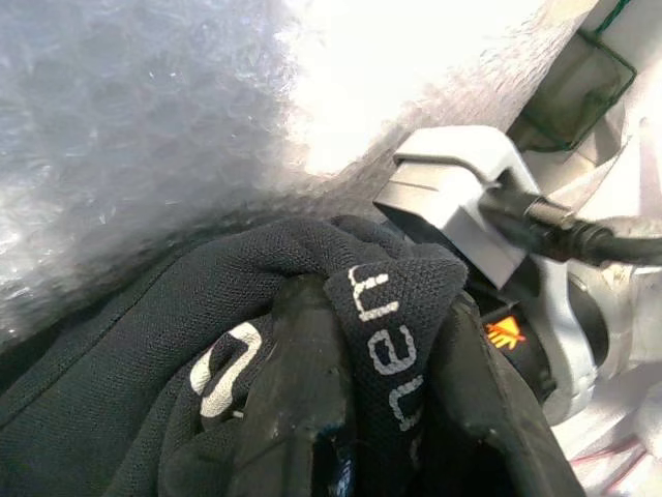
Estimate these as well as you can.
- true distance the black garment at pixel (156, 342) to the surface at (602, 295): 13.4 centimeters.
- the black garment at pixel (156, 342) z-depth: 9.7 centimeters.
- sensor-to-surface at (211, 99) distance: 8.3 centimeters.
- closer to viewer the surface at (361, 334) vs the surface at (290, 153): The surface at (361, 334).
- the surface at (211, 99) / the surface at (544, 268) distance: 9.2 centimeters.
